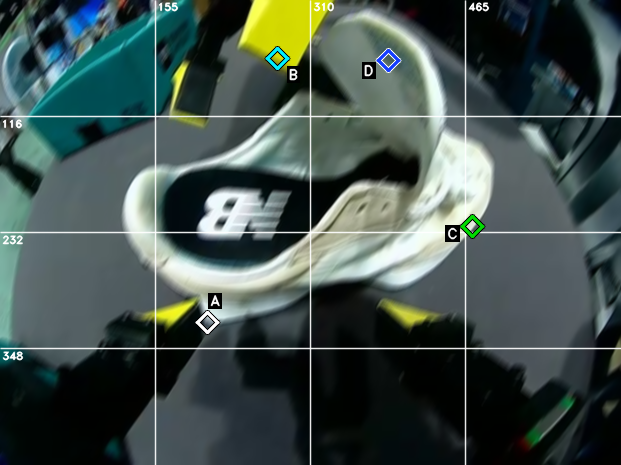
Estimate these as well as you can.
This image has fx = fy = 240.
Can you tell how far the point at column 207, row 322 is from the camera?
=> 0.178 meters
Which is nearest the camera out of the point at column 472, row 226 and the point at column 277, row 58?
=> the point at column 277, row 58
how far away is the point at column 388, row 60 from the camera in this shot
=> 0.071 meters
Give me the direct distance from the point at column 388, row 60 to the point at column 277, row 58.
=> 0.044 meters
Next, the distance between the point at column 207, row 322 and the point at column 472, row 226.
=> 0.228 meters
